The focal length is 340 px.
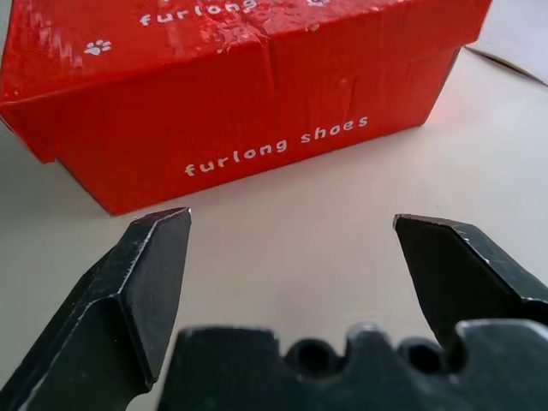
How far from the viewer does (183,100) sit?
5.76 inches

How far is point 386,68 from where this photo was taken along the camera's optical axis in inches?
6.71

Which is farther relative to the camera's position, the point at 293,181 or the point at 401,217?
the point at 293,181

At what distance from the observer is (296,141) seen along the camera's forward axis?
0.192m

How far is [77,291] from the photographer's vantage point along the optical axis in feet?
0.200

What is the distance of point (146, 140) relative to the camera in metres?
0.157

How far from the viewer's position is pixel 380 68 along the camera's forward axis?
0.554ft

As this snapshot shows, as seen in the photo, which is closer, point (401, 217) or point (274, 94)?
point (401, 217)

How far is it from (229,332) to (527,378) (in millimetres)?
44

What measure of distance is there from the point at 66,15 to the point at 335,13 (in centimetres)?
12.6

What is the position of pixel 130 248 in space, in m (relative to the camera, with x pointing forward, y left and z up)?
(0.069, 0.029, -0.009)

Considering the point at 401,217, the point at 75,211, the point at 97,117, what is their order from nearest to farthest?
1. the point at 401,217
2. the point at 97,117
3. the point at 75,211

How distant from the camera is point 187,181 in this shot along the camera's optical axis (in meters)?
0.189

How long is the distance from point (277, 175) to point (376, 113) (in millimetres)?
68

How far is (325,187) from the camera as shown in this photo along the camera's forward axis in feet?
0.649

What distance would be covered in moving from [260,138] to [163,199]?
0.219 ft

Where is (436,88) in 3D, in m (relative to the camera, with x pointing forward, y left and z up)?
(0.193, -0.096, 0.067)

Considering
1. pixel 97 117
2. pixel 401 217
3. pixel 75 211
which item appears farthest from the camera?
pixel 75 211

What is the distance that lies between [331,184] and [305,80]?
0.064 meters

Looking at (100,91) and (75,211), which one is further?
(75,211)

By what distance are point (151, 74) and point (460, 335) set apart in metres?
0.133

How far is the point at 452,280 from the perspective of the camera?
77mm

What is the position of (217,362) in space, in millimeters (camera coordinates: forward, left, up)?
(49, 7, -23)
